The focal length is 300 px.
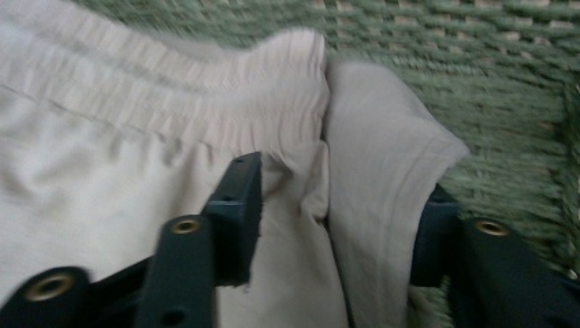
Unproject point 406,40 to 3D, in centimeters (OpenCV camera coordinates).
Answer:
(5.6, -5.9, 14.1)

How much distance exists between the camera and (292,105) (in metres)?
0.094

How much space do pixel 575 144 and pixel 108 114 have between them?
197 mm

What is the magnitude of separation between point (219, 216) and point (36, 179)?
94 millimetres

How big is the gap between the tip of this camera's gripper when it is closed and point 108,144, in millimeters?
83

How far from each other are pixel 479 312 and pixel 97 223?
11.6 centimetres

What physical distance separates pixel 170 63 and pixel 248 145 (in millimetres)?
62

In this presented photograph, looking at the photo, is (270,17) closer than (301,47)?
No

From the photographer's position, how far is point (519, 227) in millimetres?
122

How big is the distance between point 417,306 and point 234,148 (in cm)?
7.3

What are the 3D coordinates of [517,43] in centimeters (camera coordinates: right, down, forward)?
(9.6, -5.1, 12.4)

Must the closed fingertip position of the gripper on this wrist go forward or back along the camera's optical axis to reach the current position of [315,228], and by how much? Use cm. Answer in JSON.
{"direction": "back", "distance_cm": 2.5}

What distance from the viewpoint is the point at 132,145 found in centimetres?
11.6

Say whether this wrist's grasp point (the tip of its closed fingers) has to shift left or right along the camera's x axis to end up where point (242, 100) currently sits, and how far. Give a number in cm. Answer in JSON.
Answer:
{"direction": "left", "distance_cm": 2.5}

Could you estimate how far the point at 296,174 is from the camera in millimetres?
91

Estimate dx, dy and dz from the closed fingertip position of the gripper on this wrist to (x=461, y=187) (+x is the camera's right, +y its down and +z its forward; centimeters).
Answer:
(6.8, 0.2, 1.9)

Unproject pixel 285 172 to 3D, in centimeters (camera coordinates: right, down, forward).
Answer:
(-0.1, 0.3, 9.3)

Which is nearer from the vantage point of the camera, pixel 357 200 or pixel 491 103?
pixel 357 200

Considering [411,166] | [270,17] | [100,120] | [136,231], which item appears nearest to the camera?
[411,166]

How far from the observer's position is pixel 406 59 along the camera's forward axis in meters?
0.154

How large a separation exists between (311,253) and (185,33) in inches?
6.49

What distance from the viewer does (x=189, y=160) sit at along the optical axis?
4.24 inches

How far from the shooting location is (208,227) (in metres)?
0.067

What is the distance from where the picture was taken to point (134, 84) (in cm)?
12.7

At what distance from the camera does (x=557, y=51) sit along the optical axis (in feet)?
0.399

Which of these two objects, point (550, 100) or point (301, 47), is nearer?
point (301, 47)

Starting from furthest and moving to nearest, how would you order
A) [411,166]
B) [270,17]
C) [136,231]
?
[270,17] > [136,231] > [411,166]
